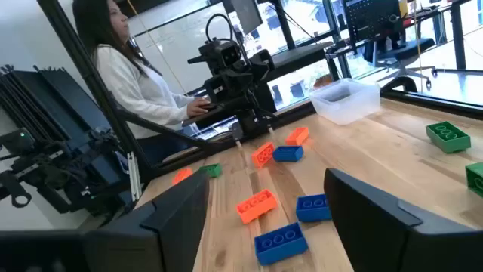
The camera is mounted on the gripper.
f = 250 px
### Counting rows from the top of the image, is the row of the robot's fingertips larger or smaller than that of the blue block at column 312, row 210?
smaller

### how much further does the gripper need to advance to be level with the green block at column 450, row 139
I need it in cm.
24.3 centimetres

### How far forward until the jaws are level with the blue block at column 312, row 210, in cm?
18.9 centimetres

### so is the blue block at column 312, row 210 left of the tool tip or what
no

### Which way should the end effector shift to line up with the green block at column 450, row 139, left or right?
right

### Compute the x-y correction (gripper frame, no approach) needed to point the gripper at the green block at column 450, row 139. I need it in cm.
right: 29.4 centimetres and down: 7.6 centimetres

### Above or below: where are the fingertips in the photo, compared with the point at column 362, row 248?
above

